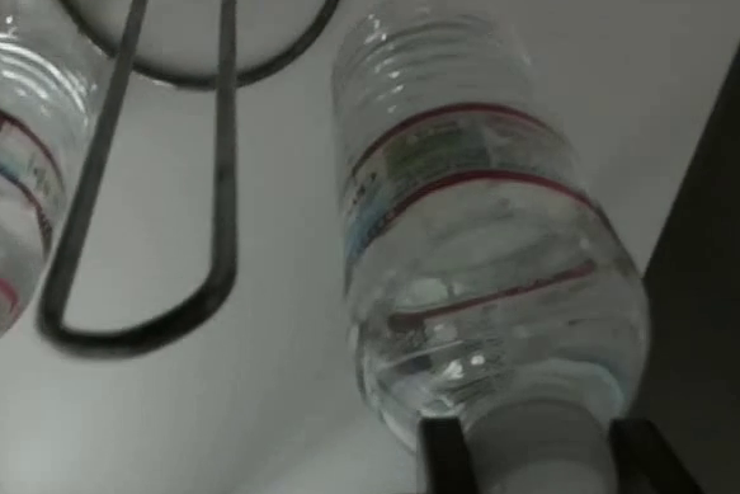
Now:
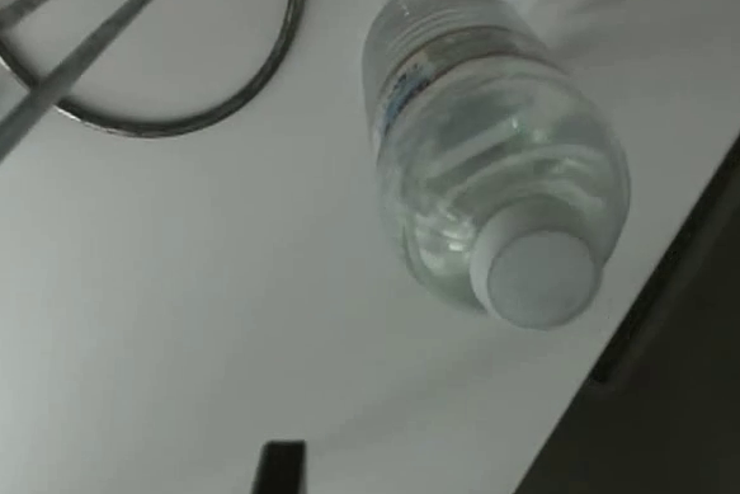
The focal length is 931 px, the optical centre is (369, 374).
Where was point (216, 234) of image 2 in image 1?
[314, 162]
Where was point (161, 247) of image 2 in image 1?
[267, 184]
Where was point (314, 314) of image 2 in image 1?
hidden
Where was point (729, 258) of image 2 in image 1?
out of view
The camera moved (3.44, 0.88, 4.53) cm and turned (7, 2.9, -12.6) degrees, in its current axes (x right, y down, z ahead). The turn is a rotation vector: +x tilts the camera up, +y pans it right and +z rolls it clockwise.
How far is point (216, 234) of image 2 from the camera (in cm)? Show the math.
Same point in image 1: (314, 162)
Lens distortion: small
With the camera's turn undone = (314, 162) rotated by (-7, -2.9, 12.6) degrees = (303, 266)
Parallax in x = 303 - 216 = 87 px
Pixels from centre = 303 - 369 = -66 px
Depth = (focal length * move right - pixels from centre * move ahead) / parallax = (931 * 3.44 - (-66) * 4.53) / 87 = (3202.64 - (-298.98)) / 87 = 3501.62 / 87 = 40.2 cm
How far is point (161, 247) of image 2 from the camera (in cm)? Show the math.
Same point in image 1: (267, 184)
Lens distortion: small
With the camera's turn undone = (267, 184) rotated by (-7, -2.9, 12.6) degrees = (253, 276)
Parallax in x = 253 - 161 = 92 px
Pixels from centre = 253 - 369 = -116 px
Depth = (focal length * move right - pixels from centre * move ahead) / parallax = (931 * 3.44 - (-116) * 4.53) / 92 = (3202.64 - (-525.48)) / 92 = 3728.12 / 92 = 40.5 cm
